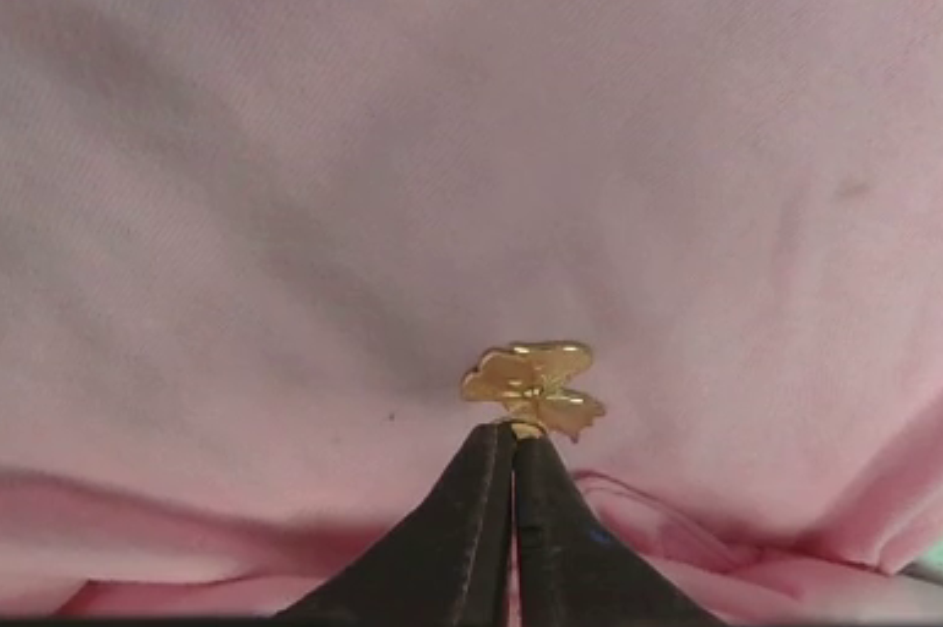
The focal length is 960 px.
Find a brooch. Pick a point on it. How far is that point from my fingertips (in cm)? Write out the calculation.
Where the fingertips would meet: pixel (513, 451), depth ≈ 14.9 cm
Brooch: pixel (535, 388), depth ≈ 16.1 cm
Ahead = object depth - fingertip depth = 16.1 - 14.9 = 1.2 cm
Right of the fingertips ≈ 0.4 cm
Down from the fingertips ≈ -0.9 cm
Distance = √(ahead² + right² + down²) = √(1.2² + 0.4² + (-0.9)²) = 1.6 cm
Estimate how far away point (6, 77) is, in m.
0.101
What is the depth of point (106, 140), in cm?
11.0
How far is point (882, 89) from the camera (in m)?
0.119
